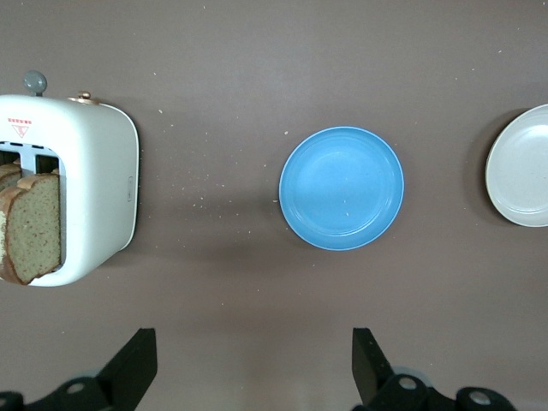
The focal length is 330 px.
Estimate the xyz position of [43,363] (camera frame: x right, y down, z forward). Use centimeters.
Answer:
(-43.0, 28.4, 60.5)

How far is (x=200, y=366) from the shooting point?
0.619 metres

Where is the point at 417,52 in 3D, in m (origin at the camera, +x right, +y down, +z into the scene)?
(0.216, -0.241, 0.506)

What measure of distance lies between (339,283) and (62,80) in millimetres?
551

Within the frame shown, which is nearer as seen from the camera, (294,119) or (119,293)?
(294,119)

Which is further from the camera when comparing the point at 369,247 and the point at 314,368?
the point at 314,368

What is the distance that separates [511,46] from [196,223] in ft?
1.869

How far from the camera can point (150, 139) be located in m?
0.520

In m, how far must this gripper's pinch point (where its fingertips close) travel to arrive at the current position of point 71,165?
0.317

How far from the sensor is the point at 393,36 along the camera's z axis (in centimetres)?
49.9

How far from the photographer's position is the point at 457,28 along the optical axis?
19.70 inches

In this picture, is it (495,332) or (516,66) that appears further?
(495,332)

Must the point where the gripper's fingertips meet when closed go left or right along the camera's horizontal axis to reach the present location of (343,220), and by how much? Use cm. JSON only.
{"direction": "right", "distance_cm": 12.2}

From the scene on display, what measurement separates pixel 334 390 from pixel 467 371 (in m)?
0.262

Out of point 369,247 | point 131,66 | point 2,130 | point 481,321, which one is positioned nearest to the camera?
point 2,130

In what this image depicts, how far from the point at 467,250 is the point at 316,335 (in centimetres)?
31.1

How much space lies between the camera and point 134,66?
0.495 m

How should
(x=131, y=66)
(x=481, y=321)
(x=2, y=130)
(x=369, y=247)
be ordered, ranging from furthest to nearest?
(x=481, y=321)
(x=369, y=247)
(x=131, y=66)
(x=2, y=130)

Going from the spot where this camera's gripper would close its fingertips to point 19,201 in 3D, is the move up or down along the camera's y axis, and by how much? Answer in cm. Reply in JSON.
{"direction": "up", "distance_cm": 7.0}

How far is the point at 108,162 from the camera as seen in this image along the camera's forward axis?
0.416 meters

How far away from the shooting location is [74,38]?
0.483 m

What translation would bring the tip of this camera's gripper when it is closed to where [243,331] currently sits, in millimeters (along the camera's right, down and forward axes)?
(-51, 162, 440)

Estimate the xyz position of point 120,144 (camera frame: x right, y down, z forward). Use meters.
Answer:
(-0.213, -0.088, 0.448)

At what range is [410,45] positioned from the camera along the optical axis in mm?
504

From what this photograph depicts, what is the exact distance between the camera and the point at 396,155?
54.1 cm

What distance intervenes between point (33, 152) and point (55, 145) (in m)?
0.028

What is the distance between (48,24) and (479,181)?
28.02 inches
